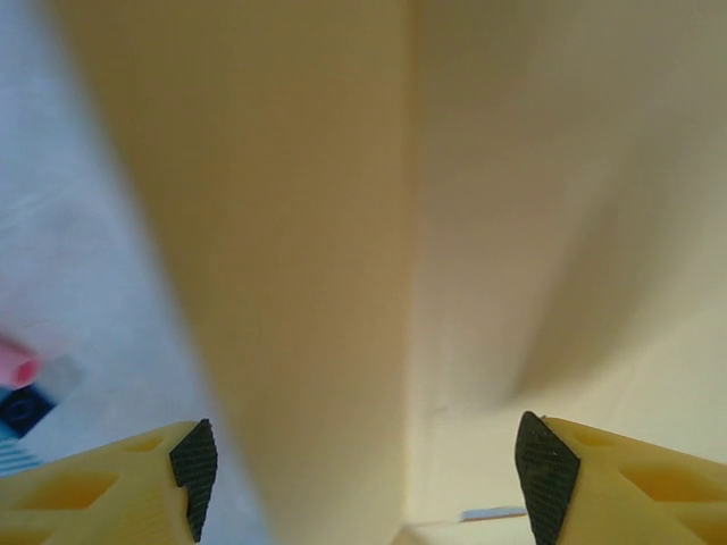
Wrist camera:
- Would shifting the gripper to the left, as the camera sees it, shrink its sideways misalignment with the pink cylinder at column 18, row 362?
= yes
- To hold on to the small blue block at column 26, row 405 with a single half-width crop, which side should I cut away, right or left?
= right
